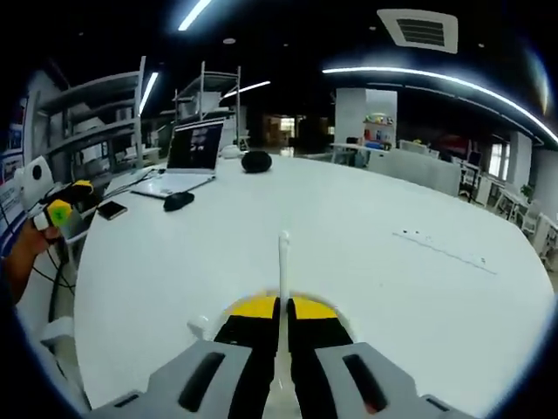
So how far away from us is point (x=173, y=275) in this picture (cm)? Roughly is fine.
22

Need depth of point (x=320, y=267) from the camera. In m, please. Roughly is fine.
0.25

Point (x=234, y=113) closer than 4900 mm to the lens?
yes

